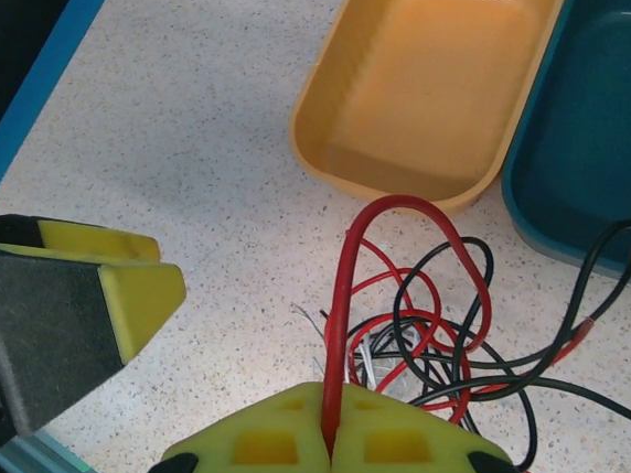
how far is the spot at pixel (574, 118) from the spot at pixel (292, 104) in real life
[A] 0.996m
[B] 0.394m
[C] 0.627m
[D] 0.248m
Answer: D
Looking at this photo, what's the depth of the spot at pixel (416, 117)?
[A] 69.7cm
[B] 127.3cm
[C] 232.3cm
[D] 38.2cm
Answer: D
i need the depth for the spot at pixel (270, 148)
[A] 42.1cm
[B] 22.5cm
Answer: A
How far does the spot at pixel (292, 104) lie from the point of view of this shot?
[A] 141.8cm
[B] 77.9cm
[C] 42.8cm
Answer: C
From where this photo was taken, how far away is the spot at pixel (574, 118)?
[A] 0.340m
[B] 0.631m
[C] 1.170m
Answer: A
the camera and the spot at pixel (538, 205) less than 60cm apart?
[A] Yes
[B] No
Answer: A
